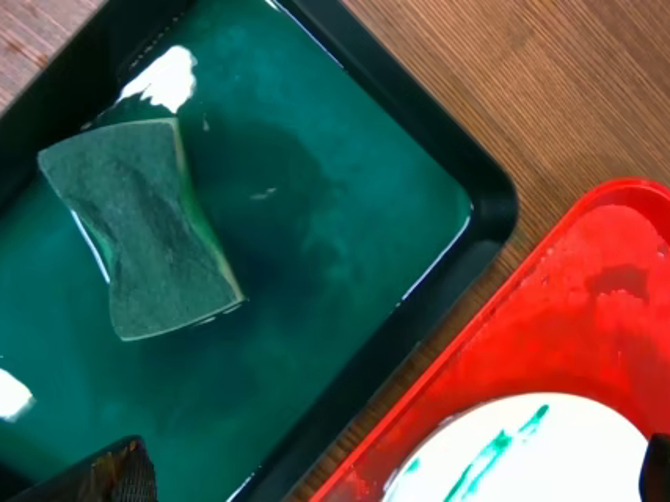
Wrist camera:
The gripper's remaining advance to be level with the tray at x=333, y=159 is 0.184 m.
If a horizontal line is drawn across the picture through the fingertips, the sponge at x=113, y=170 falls above it.
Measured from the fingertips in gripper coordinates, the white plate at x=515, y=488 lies 0.069 m right, 0.169 m down and 0.146 m forward.
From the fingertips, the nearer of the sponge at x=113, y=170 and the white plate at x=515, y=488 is the sponge.
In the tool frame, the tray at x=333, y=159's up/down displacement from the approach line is 0.016 m up.
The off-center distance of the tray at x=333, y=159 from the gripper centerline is 0.033 m left.
